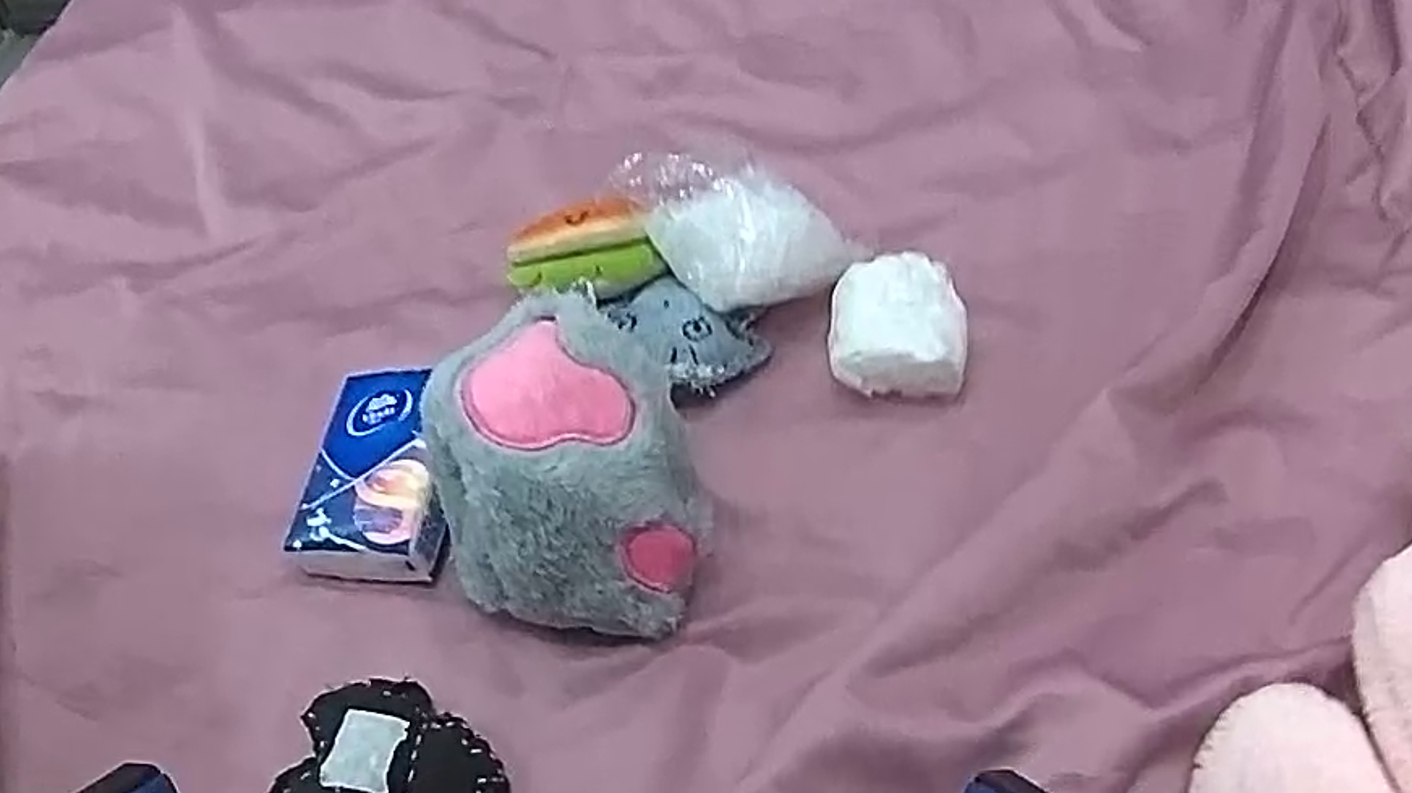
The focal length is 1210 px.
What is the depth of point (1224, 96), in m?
0.441
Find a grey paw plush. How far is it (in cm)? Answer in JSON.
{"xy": [569, 476], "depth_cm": 32.2}
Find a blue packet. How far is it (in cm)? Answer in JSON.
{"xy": [370, 500], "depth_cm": 39.2}
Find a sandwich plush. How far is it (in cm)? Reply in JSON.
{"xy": [585, 243], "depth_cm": 41.4}
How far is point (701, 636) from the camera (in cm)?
35.2
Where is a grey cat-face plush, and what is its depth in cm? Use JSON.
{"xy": [698, 335], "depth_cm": 39.8}
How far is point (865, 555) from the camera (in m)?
0.353
